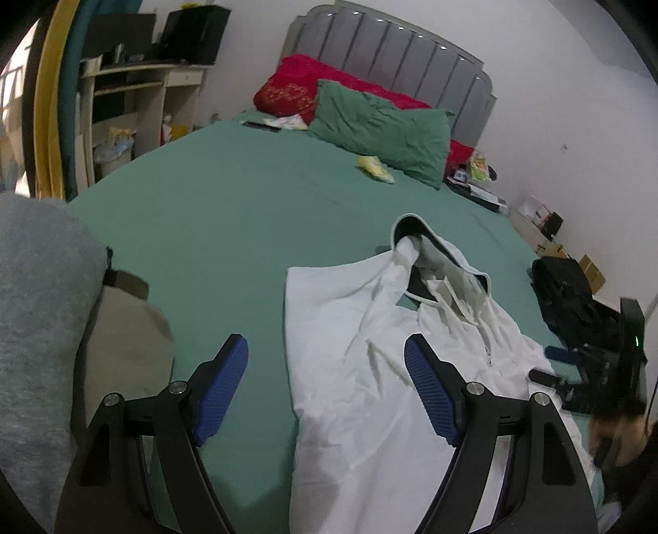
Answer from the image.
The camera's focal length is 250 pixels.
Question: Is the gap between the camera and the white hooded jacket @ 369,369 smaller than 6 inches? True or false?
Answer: False.

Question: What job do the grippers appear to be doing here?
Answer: Probably folding or arranging a white garment

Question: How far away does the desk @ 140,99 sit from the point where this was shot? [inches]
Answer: Approximately 37.0 inches.

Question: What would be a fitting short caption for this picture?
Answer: Grippers over a white garment on a green bed

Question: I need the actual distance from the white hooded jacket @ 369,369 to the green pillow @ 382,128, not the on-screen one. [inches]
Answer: Approximately 37.6 inches.

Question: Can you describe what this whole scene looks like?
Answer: A bedroom is seen from a gripper's camera, with a large bed covered in a green sheet, red and green pillows, and a grey headboard. A white garment with a dark-lined collar or hood lies spread on the bed, with black gripper fingers with blue pads in front of it. A desk and curtains are at the back left, and another gripper is held by a hand at the right.

